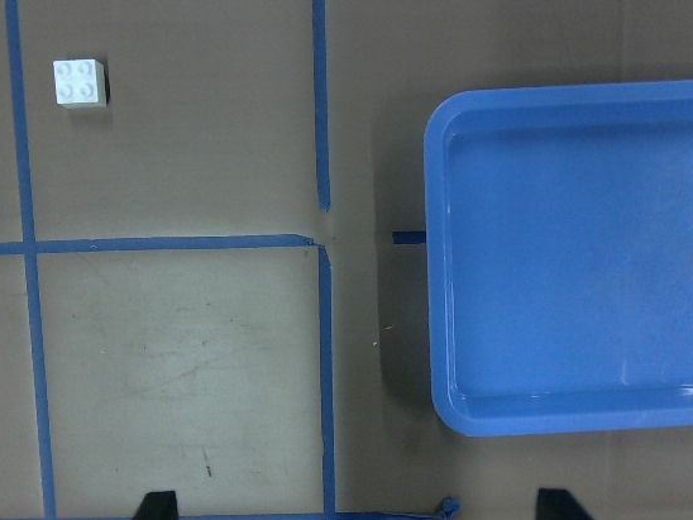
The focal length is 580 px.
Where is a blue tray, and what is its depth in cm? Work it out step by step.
Pixel: (570, 195)
Endpoints: (568, 86), (580, 430)
Apparent span = √((580 − 568)² + (430 − 86)²) = 344 px
Actual span ≈ 26.4 cm
Depth = focal length × actual span ÷ apparent span = 580 × 26.4 ÷ 344 = 44.5 cm
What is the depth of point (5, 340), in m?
0.490
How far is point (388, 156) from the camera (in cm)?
47.0
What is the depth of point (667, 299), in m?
0.479
